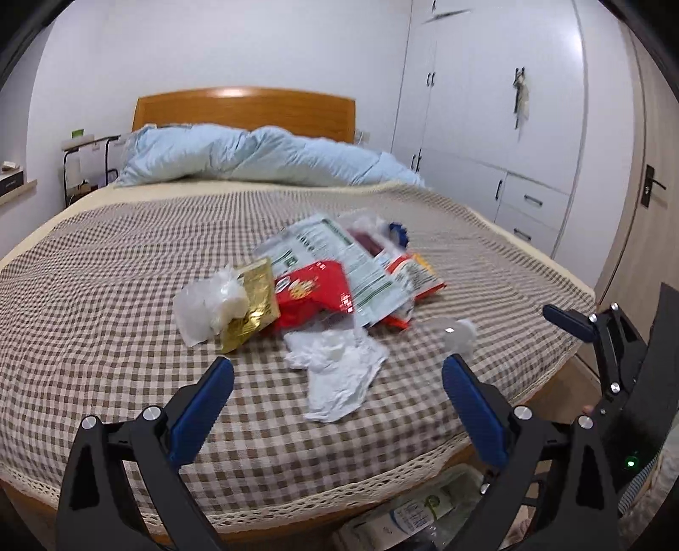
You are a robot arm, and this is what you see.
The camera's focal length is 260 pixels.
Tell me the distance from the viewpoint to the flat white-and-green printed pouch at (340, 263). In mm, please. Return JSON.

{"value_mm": 278}

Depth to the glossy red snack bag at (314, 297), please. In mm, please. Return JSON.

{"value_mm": 228}

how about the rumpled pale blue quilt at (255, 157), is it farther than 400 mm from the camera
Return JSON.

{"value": true}

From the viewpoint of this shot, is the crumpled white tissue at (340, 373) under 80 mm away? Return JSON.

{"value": false}

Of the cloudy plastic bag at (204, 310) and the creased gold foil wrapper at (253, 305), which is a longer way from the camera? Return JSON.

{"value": "creased gold foil wrapper"}

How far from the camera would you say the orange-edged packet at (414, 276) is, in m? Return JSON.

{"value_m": 0.295}

